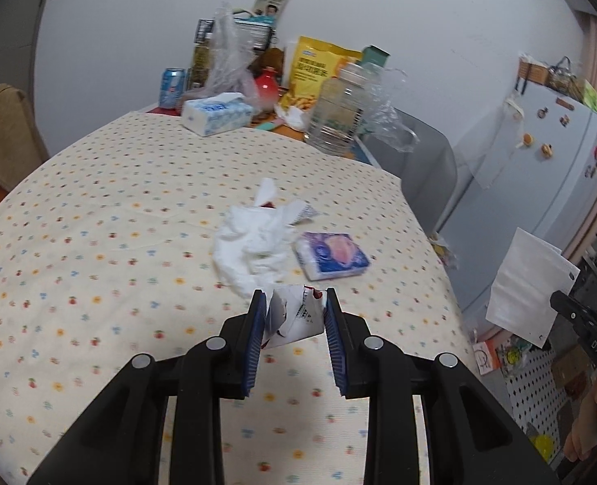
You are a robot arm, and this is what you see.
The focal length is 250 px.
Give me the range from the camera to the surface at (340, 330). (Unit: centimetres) 8.7
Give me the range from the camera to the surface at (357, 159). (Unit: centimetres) 63.5
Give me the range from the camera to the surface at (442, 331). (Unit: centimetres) 25.9
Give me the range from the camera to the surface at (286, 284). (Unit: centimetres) 24.6
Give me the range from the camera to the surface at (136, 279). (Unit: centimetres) 19.1
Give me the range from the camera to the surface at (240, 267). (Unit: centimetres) 21.8
